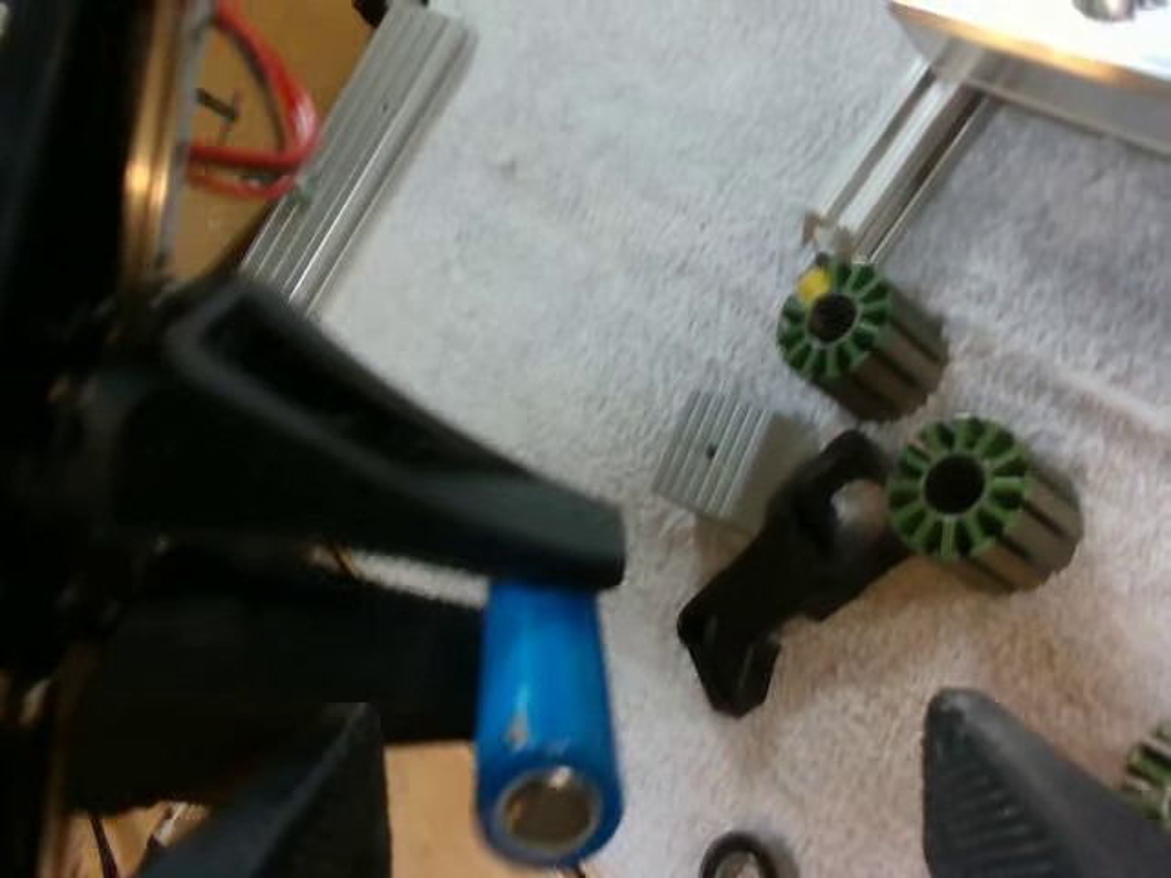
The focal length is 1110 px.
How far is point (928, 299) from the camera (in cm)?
36.5
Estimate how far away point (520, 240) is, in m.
0.522
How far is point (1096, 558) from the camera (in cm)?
30.3
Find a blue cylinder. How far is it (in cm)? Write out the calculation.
Pixel: (546, 763)
Opposite edges: (478, 724), (612, 724)
Apparent span = 612 − 478 = 134 px
True span ≈ 1.7 cm
Distance = focal length × true span / apparent span = 1110 × 1.7 / 134 = 14.1 cm
